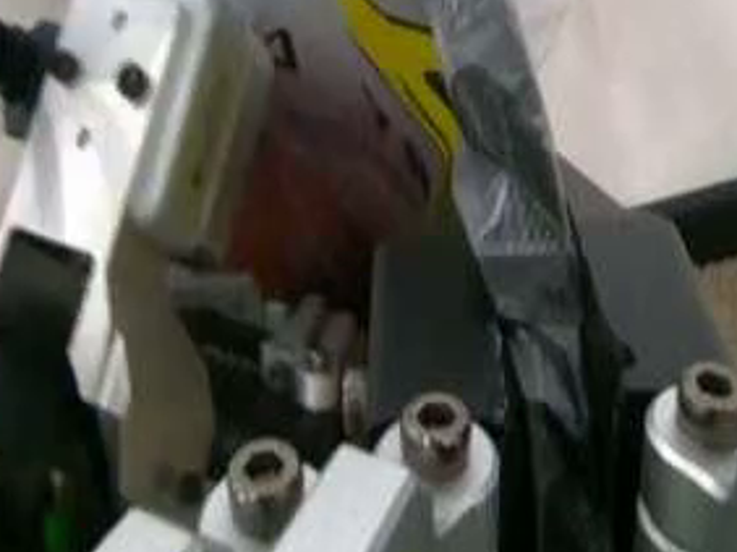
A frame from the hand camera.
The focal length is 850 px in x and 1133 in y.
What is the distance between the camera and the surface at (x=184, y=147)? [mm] The depth is 176mm.
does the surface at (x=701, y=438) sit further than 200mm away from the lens no
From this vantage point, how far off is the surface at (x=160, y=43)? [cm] I'd say 17.4cm.
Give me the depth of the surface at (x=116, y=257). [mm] It's 168mm away.
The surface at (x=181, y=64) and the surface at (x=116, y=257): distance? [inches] Around 1.3in, point to point.
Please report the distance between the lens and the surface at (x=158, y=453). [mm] 173mm.
